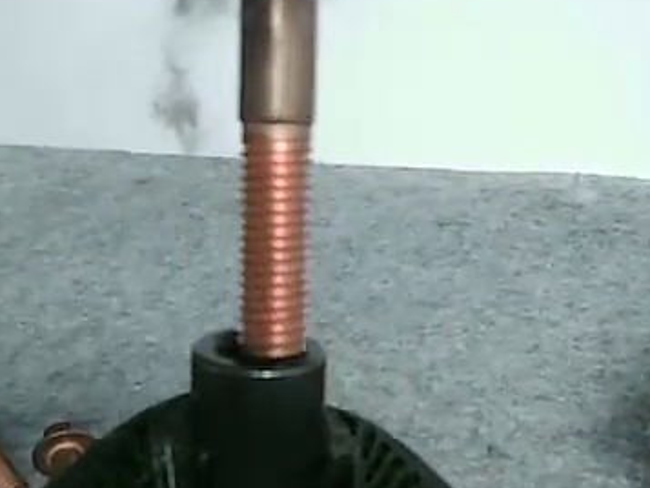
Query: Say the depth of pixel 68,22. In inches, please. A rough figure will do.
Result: About 19 in
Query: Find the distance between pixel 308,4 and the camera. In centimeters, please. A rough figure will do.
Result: About 11 cm
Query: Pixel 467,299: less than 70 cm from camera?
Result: Yes
